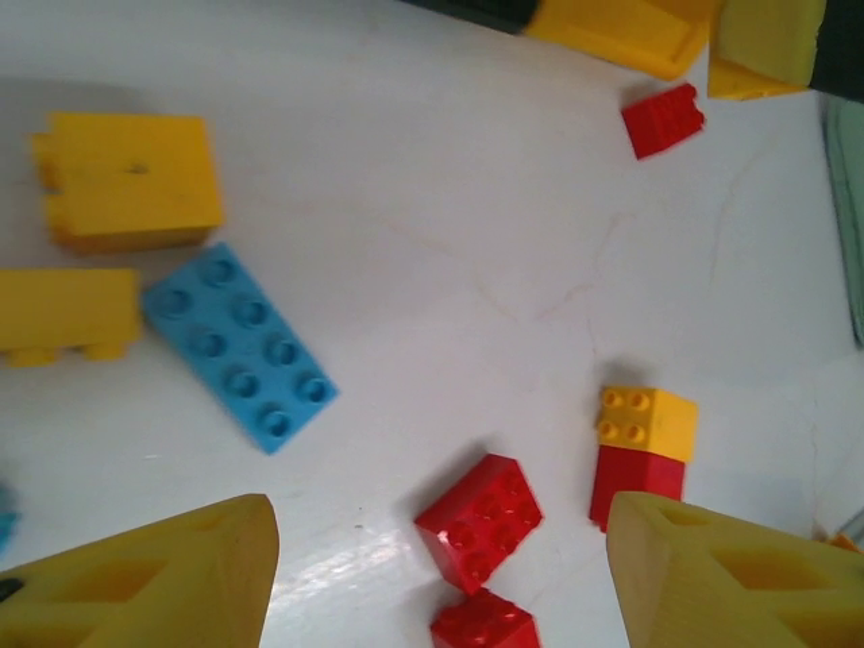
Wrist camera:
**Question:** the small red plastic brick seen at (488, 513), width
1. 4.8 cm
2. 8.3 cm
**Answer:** 1. 4.8 cm

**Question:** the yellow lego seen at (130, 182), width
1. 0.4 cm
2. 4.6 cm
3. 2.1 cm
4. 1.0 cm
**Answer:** 2. 4.6 cm

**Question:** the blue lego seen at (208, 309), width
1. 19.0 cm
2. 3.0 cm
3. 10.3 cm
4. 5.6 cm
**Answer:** 2. 3.0 cm

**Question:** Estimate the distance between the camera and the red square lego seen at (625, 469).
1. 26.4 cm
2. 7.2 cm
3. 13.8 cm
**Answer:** 1. 26.4 cm

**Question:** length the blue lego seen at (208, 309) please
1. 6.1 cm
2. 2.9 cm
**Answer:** 1. 6.1 cm

